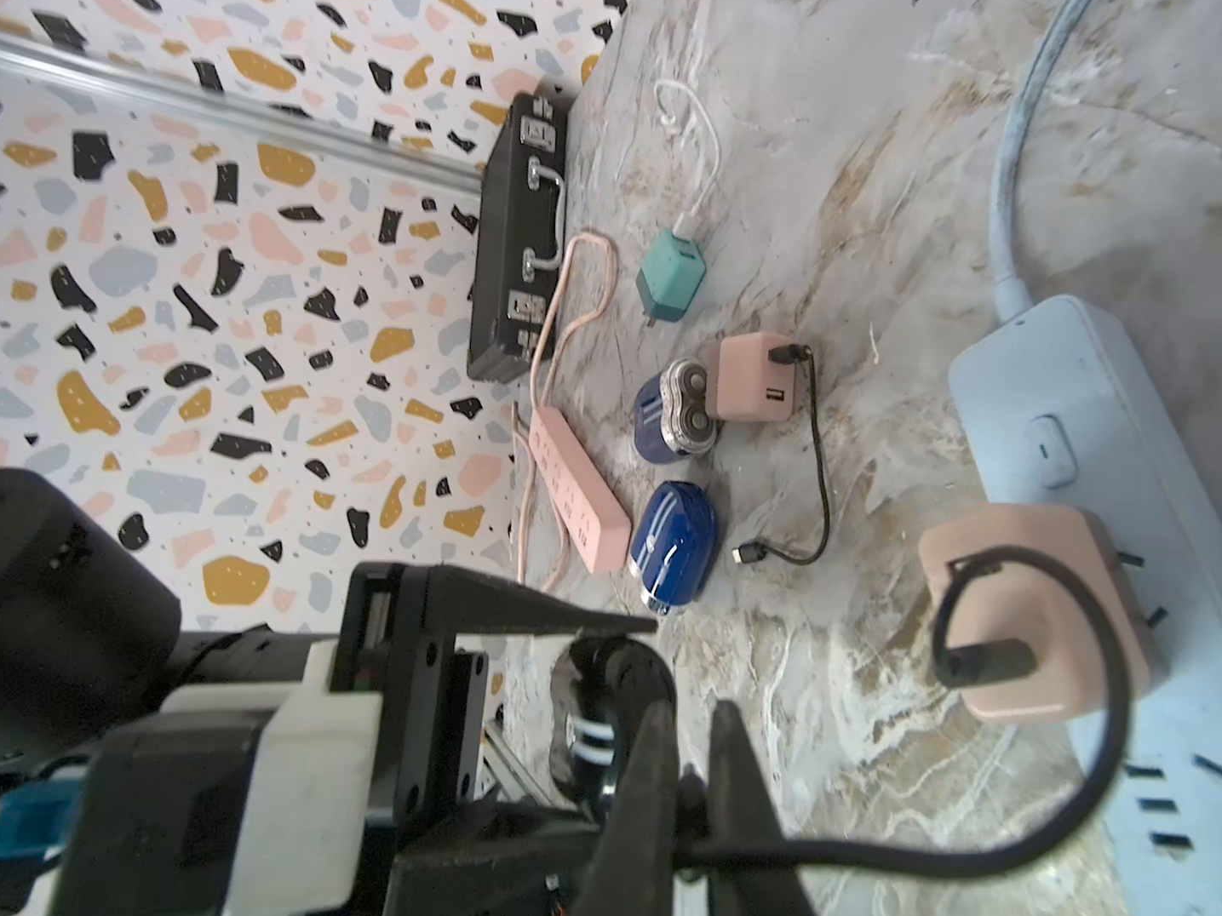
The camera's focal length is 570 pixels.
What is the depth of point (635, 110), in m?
0.513
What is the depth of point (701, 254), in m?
0.385
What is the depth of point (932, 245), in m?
0.228
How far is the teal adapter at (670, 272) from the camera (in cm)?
35.5
